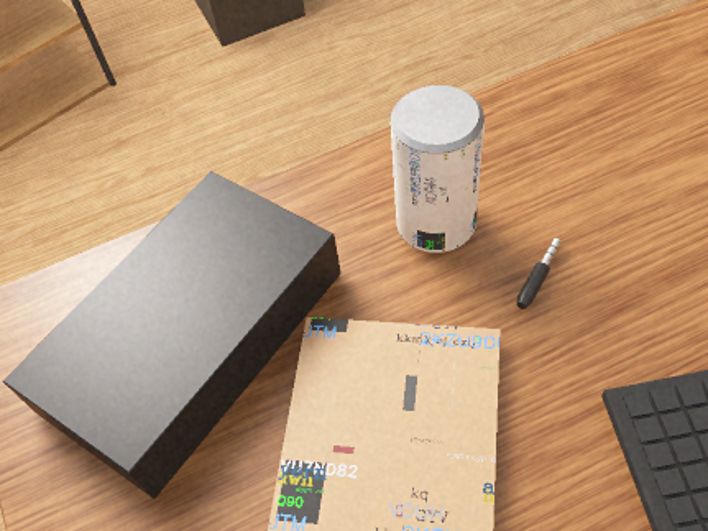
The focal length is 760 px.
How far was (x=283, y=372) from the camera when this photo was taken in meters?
0.573

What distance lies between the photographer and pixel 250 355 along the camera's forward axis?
21.66 inches

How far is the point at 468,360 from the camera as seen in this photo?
54.8 cm

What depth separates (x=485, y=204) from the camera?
0.651 metres

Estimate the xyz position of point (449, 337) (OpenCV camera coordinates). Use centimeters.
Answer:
(7.1, 5.4, 56.1)

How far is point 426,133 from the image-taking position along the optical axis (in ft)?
1.754

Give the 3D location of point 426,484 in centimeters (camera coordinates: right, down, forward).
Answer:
(4.8, 14.6, 49.7)

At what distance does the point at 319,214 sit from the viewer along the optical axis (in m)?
0.661

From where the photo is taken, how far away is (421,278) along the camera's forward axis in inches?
24.11

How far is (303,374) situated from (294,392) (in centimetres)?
1.6

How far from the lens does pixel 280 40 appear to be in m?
2.033

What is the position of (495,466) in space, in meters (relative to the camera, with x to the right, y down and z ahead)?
(0.095, 0.135, 0.500)

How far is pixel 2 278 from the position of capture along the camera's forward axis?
5.425 feet
